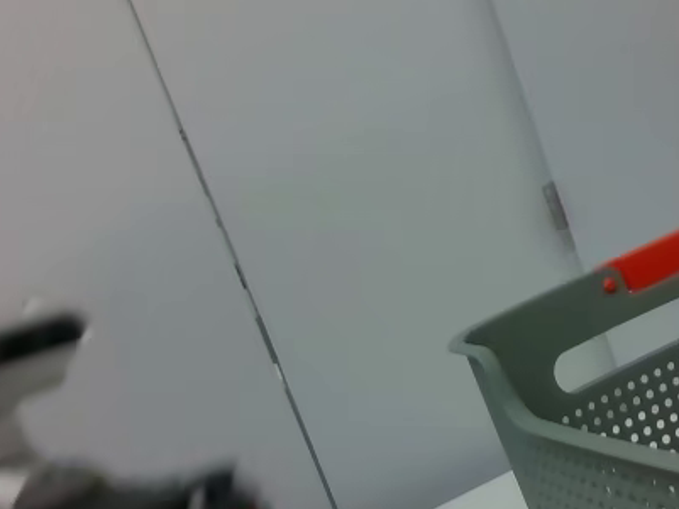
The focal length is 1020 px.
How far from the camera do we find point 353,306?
96.3cm

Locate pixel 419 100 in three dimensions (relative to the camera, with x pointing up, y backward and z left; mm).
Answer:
(143, -957, -74)

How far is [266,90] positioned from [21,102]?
21.0 centimetres

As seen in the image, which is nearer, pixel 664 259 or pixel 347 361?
pixel 664 259

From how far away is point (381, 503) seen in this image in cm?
97.6

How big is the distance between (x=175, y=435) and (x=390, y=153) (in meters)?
0.33

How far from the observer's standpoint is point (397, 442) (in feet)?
3.20

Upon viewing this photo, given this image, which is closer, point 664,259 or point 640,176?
point 664,259

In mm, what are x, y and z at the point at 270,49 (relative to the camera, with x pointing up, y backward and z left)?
(183, -943, 61)

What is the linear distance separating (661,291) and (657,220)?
0.759 ft

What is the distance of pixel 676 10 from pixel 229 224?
42.5cm

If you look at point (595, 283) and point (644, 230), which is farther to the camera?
point (644, 230)

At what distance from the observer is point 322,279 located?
95.9 centimetres

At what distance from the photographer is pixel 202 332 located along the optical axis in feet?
3.12

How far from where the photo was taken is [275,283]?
37.57 inches

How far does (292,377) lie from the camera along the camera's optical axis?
3.154 ft

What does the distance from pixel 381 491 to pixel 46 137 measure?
17.47 inches

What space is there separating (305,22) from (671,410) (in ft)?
1.64

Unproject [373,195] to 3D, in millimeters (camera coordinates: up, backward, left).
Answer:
(55, -958, -32)

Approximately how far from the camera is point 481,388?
55.8 cm

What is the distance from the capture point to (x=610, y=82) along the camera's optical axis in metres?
0.85
